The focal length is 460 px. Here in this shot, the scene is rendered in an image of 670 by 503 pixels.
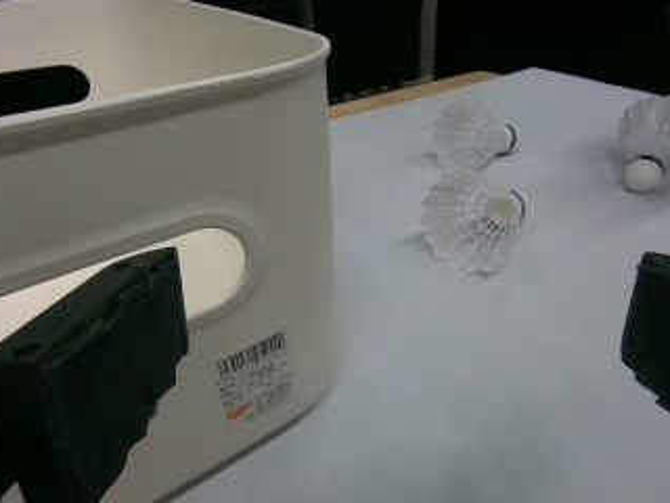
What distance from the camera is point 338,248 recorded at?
30.8 centimetres

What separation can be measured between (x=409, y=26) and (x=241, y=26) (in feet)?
9.48

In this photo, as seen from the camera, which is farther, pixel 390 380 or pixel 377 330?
pixel 377 330

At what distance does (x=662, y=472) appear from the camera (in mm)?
168

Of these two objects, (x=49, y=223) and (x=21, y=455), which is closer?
(x=21, y=455)

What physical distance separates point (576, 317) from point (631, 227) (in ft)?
0.38

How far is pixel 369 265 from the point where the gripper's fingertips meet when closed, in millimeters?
179

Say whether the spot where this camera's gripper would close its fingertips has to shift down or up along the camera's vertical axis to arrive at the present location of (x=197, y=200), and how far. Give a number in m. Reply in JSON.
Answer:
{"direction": "up", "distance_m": 0.021}

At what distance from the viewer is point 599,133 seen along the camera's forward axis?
45.3 cm

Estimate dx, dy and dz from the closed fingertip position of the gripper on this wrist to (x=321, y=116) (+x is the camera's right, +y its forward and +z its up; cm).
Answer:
(-2.0, 2.4, 4.8)

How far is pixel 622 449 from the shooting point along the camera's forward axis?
17.8cm

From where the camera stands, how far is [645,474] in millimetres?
169

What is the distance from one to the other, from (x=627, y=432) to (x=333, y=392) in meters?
0.13

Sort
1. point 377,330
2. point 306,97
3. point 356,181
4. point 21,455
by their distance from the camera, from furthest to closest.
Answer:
1. point 356,181
2. point 377,330
3. point 306,97
4. point 21,455

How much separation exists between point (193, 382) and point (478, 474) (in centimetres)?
11.4

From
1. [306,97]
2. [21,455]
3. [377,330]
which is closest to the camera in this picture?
[21,455]

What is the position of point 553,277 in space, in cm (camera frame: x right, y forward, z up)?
(13.4, 27.0, -1.6)

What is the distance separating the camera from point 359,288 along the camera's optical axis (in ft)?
0.89

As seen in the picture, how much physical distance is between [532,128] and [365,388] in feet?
1.24

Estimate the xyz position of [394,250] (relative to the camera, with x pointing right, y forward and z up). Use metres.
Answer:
(0.040, 0.303, 0.001)

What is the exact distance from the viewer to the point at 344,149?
0.45 meters

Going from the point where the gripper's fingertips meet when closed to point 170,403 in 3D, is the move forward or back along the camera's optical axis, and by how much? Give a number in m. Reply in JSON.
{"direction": "forward", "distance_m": 0.033}

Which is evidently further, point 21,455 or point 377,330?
point 377,330

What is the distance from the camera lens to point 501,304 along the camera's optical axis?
0.831 ft

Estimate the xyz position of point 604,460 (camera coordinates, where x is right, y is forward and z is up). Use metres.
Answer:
(0.108, 0.174, -0.084)

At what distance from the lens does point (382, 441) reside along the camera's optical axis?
189 millimetres

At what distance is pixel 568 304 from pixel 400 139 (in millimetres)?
266
